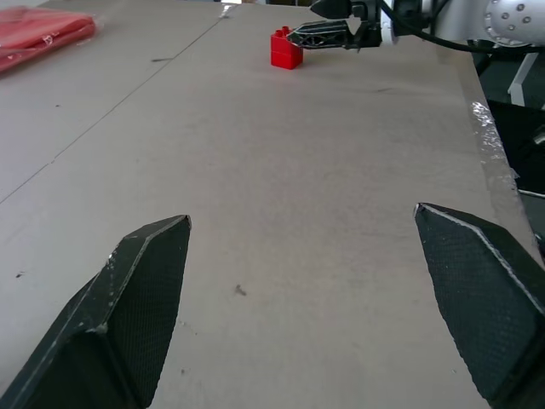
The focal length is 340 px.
Question: how far is the spot at (340, 229) from the spot at (494, 135) in real life
Answer: About 19.0cm

Question: Depth reading at the spot at (526, 45)?
Answer: About 30.2cm

Question: Checking: how far is the spot at (285, 352) from my camera right now?
Answer: About 17.3cm

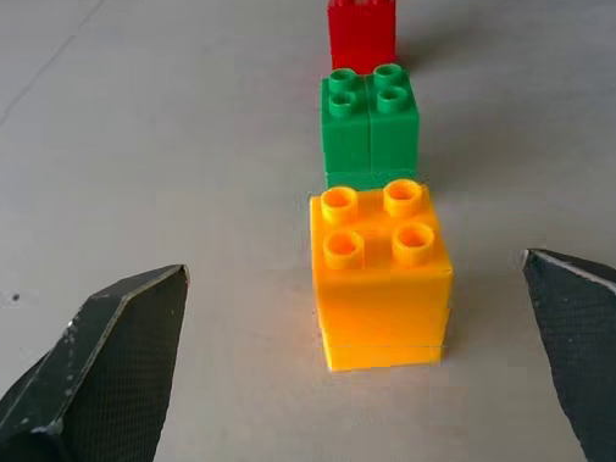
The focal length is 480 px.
Question: how far is the spot at (192, 107) from the spot at (509, 190) in real life
Answer: About 14.9cm

Question: Depth reading at the spot at (538, 195)?
Answer: About 16.3cm

Question: Checking: how far is the spot at (509, 190) from my camera right now?
Answer: About 16.8cm

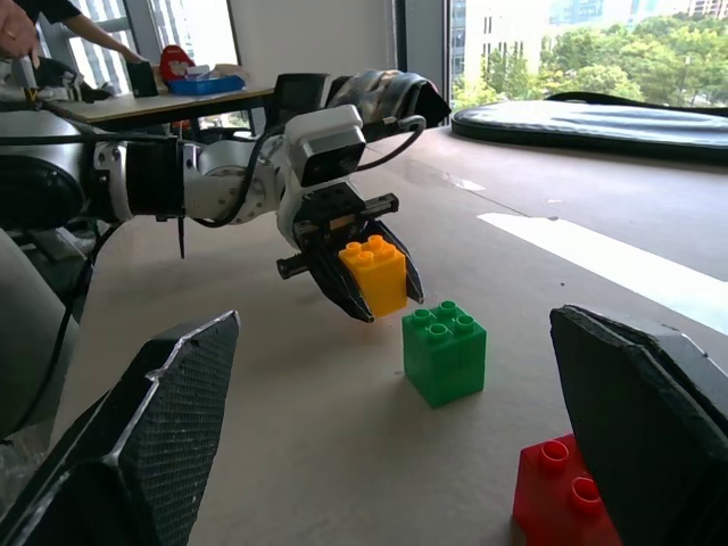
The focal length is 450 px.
Question: how far is the spot at (536, 114) from the spot at (372, 454) in real life
Answer: About 70.1cm

Question: Depth reading at the spot at (320, 489)?
Answer: About 19.2cm

Question: Checking: how far is the spot at (372, 454) from my camera right now?
Answer: About 20.7cm

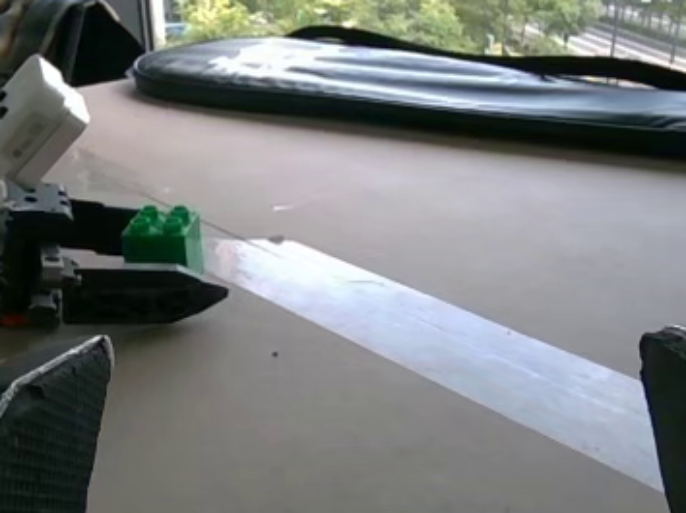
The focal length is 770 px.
Question: how far is the spot at (219, 198) from the spot at (456, 428) in real life
Answer: About 27.0cm

Question: Depth reading at the spot at (603, 392)?
Answer: About 29.5cm

Question: Checking: how far is the spot at (378, 124) from my camera right now?
Answer: About 66.8cm

